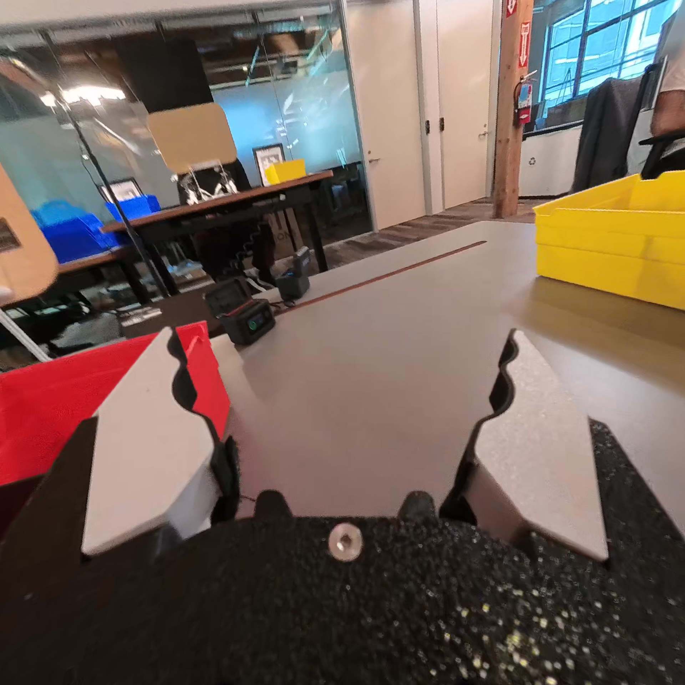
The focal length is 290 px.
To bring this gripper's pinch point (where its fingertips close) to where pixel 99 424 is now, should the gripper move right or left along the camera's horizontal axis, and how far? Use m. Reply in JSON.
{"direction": "left", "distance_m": 0.064}

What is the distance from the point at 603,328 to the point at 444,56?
16.477 ft

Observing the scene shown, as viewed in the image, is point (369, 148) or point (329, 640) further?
point (369, 148)

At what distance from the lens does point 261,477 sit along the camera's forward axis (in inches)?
9.59

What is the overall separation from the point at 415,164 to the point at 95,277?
4162 millimetres

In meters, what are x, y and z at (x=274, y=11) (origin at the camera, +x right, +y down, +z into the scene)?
(-0.701, -3.393, 2.950)

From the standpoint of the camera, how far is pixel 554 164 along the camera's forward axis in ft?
11.680

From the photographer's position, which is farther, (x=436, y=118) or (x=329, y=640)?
(x=436, y=118)

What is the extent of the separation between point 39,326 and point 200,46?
3.071 meters

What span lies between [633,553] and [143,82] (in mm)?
1792

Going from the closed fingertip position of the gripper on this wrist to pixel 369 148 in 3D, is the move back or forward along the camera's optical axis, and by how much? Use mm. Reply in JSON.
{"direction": "forward", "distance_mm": 3640}

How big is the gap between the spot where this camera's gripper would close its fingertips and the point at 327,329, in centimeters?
30.2

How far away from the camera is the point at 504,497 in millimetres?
60

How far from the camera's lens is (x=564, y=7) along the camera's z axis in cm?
382.8

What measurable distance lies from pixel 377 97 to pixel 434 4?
3.727 feet

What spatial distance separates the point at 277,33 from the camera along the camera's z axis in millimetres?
3029

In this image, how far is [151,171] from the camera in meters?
3.088

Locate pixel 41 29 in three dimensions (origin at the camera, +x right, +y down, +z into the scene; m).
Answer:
(-2.542, -2.645, 2.430)

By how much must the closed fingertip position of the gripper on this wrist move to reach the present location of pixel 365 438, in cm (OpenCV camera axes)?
(2.0, 10.1, 10.4)

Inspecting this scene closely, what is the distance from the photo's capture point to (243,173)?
2.313 meters

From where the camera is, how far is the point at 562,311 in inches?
14.16

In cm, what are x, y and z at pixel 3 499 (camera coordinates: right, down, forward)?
(-21.6, 10.0, 18.3)

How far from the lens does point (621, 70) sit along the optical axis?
11.966 ft

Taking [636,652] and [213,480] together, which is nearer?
[636,652]

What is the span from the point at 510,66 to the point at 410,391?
392.6cm

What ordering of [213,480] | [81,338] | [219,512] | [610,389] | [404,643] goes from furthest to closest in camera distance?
[81,338] > [610,389] > [219,512] > [213,480] > [404,643]

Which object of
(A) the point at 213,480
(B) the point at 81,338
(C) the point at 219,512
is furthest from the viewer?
(B) the point at 81,338
